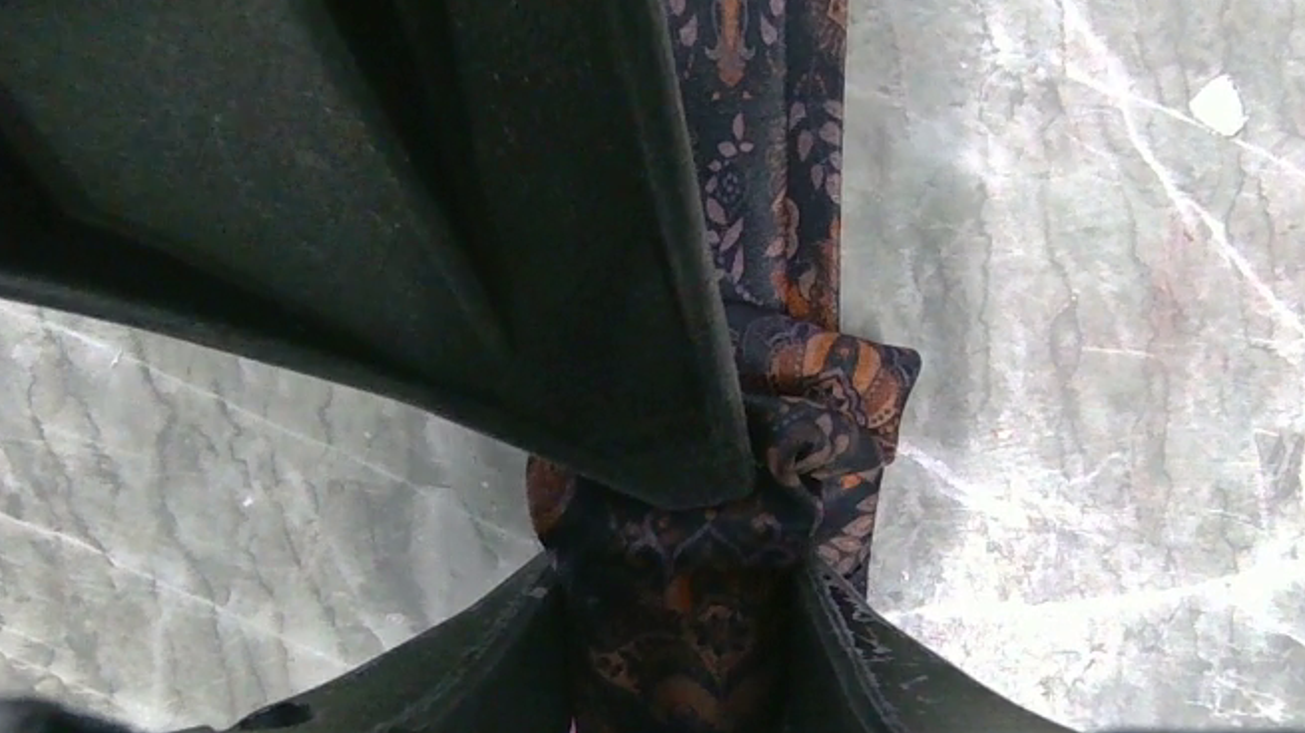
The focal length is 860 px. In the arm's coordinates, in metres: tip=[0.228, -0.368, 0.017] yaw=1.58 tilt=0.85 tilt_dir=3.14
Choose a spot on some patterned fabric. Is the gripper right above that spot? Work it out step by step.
Patterned fabric: pixel (676, 576)
Spot straight below the gripper: (683, 562)
Offset right in the picture ≈ -0.001 m
Offset up in the picture ≈ 0.003 m
Picture right, in the arm's axes = (cos(yaw), sin(yaw)) = (cos(1.58), sin(1.58)) = (-0.009, 1.000)
Picture up, in the arm's axes = (-sin(yaw), cos(yaw)) = (-1.000, -0.009)
Move = offset right * picture right + offset up * picture up = -0.001 * (-0.009, 1.000) + 0.003 * (-1.000, -0.009) = (-0.003, -0.001) m
Target = tip + move = (0.228, -0.368) + (-0.003, -0.001) = (0.225, -0.369) m
Length of the move = sqrt((-0.003)^2 + (-0.001)^2) = 0.003 m
Lined up (within 0.02 m)? 0.003 < 0.02, so yes
